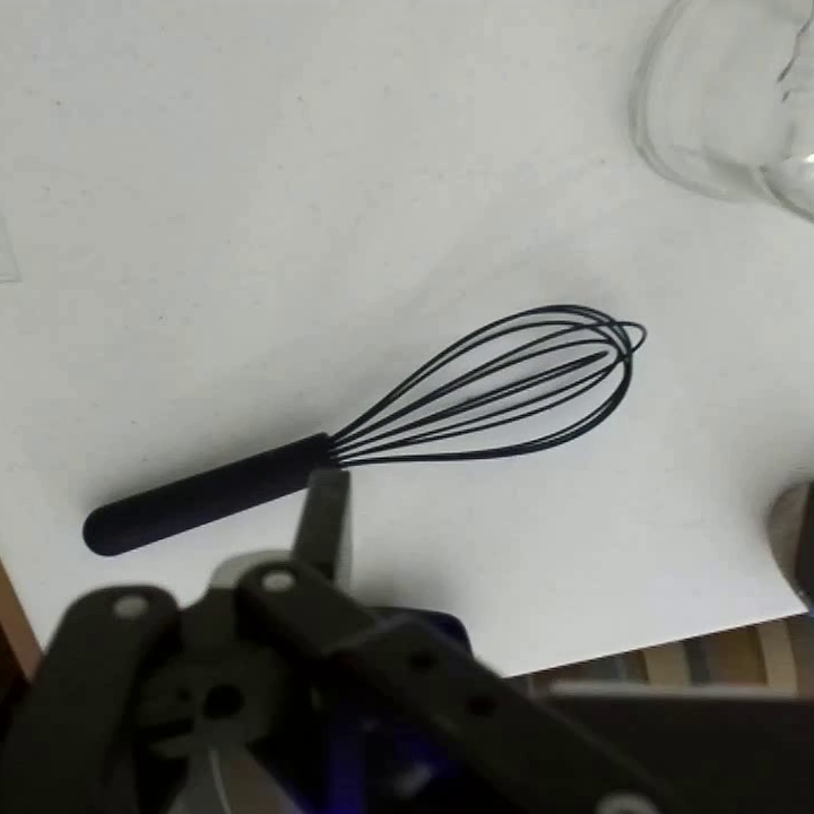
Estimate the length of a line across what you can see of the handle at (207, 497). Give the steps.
True span ≈ 12.1 cm
Endpoints: (84, 539), (331, 456)
Apparent span = √((331 − 84)² + (539 − 456)²) = 261 px
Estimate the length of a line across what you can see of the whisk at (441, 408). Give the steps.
True span ≈ 26.5 cm
Endpoints: (88, 517), (638, 348)
Apparent span = √((638 − 88)² + (517 − 348)²) = 575 px
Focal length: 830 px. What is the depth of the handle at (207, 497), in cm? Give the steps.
Depth = focal length × true span / apparent span = 830 × 12.1 / 261 = 38.5 cm
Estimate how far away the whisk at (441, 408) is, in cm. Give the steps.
Depth = focal length × true span / apparent span = 830 × 26.5 / 575 = 38.3 cm
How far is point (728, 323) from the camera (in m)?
0.384
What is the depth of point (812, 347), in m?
0.391
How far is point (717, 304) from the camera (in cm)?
38.0
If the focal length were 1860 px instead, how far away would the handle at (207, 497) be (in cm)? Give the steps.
Depth = focal length × true span / apparent span = 1860 × 12.1 / 261 = 86.2 cm
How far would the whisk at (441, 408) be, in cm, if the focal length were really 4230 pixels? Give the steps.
Depth = focal length × true span / apparent span = 4230 × 26.5 / 575 = 194.9 cm
